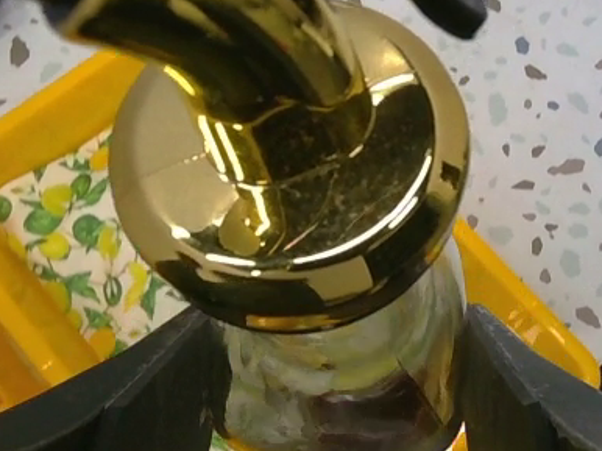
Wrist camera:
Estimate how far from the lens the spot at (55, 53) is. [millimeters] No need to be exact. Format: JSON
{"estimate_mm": 479}
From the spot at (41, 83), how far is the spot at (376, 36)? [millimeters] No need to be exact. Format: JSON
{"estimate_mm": 437}
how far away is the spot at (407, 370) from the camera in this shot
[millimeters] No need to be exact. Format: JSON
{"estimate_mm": 120}
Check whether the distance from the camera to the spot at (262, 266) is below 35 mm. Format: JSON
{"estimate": false}
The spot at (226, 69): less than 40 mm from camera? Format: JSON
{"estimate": false}
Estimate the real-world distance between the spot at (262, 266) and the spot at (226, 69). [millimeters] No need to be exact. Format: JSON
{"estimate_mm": 27}
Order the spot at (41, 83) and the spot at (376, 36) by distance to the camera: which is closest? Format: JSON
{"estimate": "spot at (376, 36)"}
